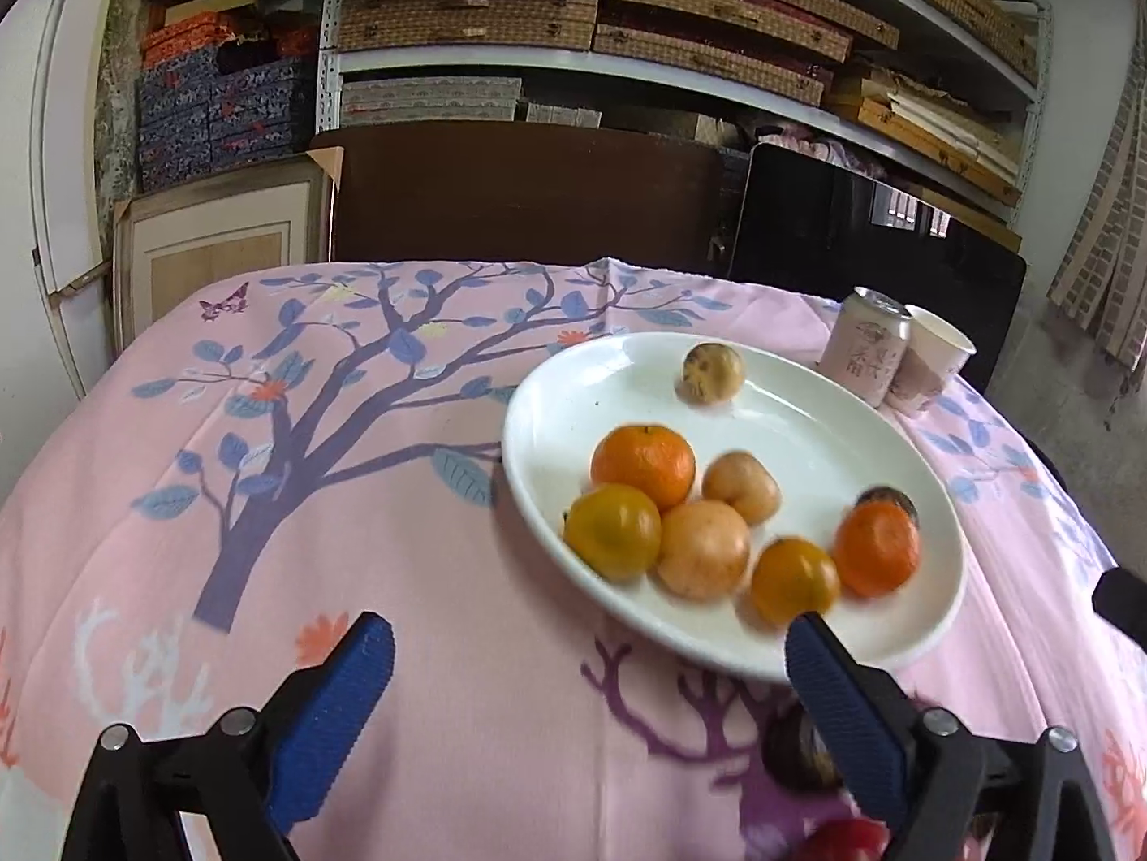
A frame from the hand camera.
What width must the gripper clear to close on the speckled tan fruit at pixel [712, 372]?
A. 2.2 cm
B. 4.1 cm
B
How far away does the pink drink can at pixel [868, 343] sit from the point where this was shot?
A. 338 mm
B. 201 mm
A
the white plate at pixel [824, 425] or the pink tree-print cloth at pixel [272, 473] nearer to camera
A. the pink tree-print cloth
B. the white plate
A
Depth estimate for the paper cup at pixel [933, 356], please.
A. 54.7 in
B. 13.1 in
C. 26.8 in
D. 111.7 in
B
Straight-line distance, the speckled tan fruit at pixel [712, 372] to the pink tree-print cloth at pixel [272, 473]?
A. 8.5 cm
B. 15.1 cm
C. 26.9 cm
C
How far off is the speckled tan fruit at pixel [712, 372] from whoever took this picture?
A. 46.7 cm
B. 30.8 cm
B
